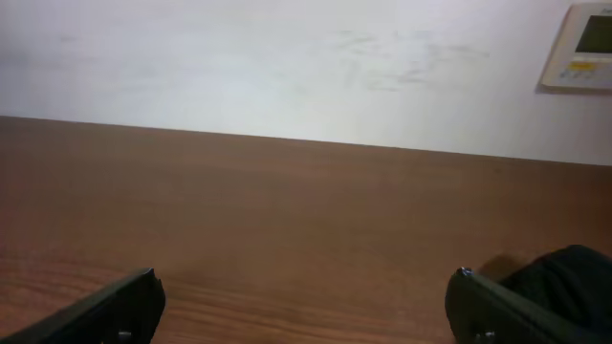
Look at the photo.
**How much distance separates the camera from the spot at pixel (x=118, y=182)? Answer in a sentence.**
The camera sees the spot at pixel (x=118, y=182) at a depth of 46.6 cm.

**the spot at pixel (x=249, y=281) vs the spot at pixel (x=214, y=38), which is further away
Answer in a sentence.**
Comparing how far the spot at pixel (x=249, y=281) and the spot at pixel (x=214, y=38) are from the camera, the farther is the spot at pixel (x=214, y=38).

**For this image, is the spot at pixel (x=391, y=33) less than 80 cm away from the camera? (yes/no)**
yes

**Range to the spot at pixel (x=481, y=164)? Answer in a sentence.**
The scene depth at the spot at pixel (x=481, y=164) is 56.4 cm.

**Please report the distance between the lens and the spot at pixel (x=370, y=163). Answer in a sentence.**
The z-distance from the camera to the spot at pixel (x=370, y=163) is 55.1 cm.

**I'd like to know the distance between the spot at pixel (x=214, y=38) and the spot at pixel (x=249, y=281). Answer in a sentence.**
The distance from the spot at pixel (x=214, y=38) to the spot at pixel (x=249, y=281) is 44.2 cm.

